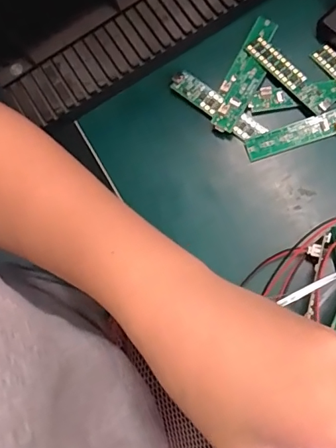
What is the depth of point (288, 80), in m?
0.347
